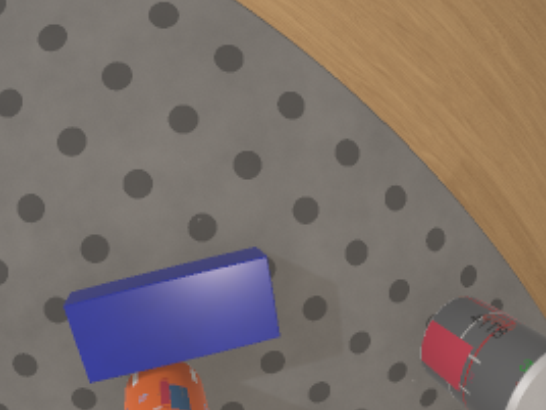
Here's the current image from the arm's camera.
Question: Seen from the camera, which is farther off, the box near (x=174, y=315) or the spot at (x=312, y=209)?
Answer: the spot at (x=312, y=209)

Question: How far into the scene is the spot at (x=111, y=143), counting from the camera? Measure in mm. A rough figure will do.
Answer: 249 mm

Question: Can you tell if the spot at (x=31, y=323) is closer to the camera than the spot at (x=471, y=227)? (yes/no)
Answer: yes

Question: Tell me how far into the scene the spot at (x=66, y=158) sits, measured from the camera. Measure in mm. A rough figure will do.
Answer: 242 mm

